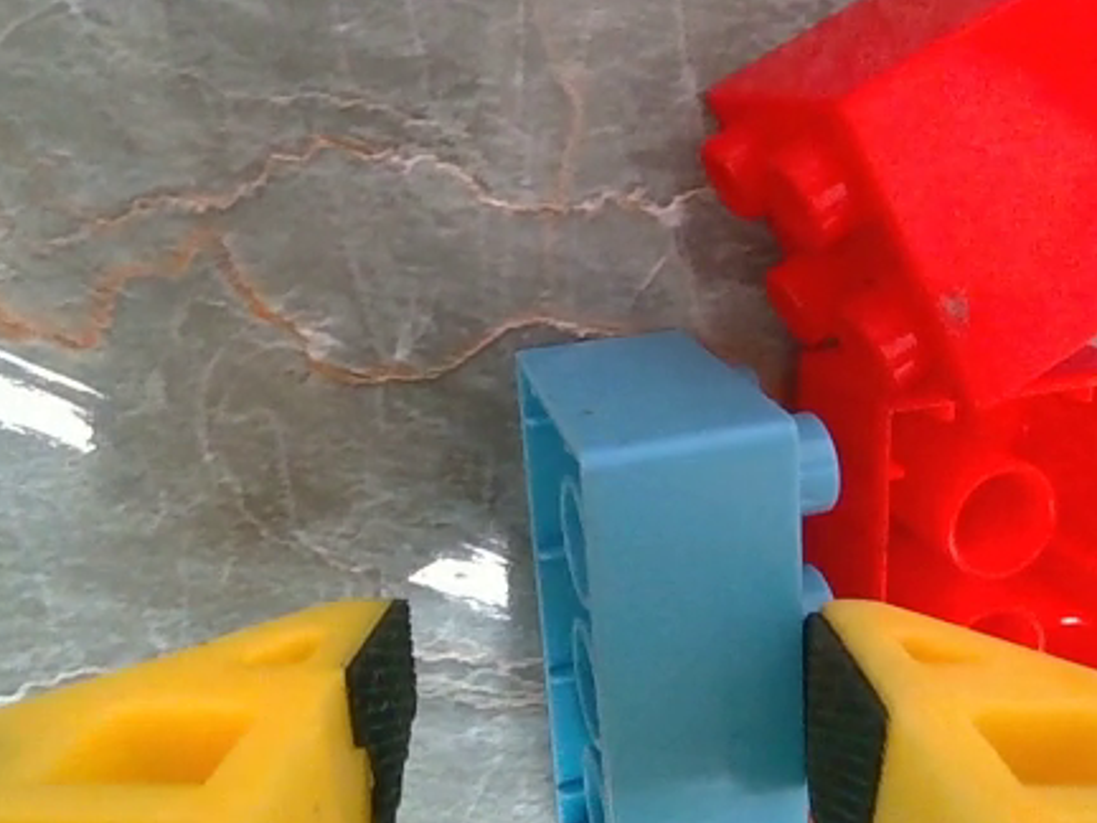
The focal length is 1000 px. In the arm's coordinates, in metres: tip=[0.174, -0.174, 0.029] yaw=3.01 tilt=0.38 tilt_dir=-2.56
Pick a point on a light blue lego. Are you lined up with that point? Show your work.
Light blue lego: at (669, 608)
Going straight down, the gripper lands at: (604, 649)
Error right in the picture ≈ 0.004 m
Error up in the picture ≈ 0.009 m
Picture right, in the arm's axes = (cos(yaw), sin(yaw)) = (cos(3.01), sin(3.01)) = (-0.991, 0.131)
Picture up, in the arm's axes = (-sin(yaw), cos(yaw)) = (-0.131, -0.991)
Move = error right × picture right + error up × picture up = 0.004 × (-0.991, 0.131) + 0.009 × (-0.131, -0.991) = (-0.005, -0.008) m
Target = tip + move = (0.174, -0.174) + (-0.005, -0.008) = (0.169, -0.182) m
Distance to move = √((-0.005)² + (-0.008)²) = 0.009 m
Lined up (within 0.02 m)? 0.009 < 0.02, so yes
